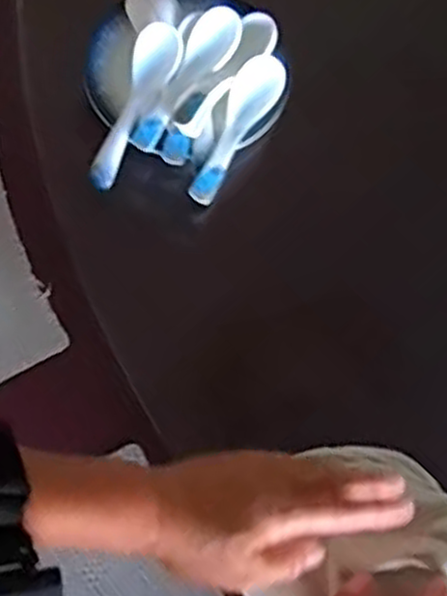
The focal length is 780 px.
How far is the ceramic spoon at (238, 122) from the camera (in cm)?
65.4
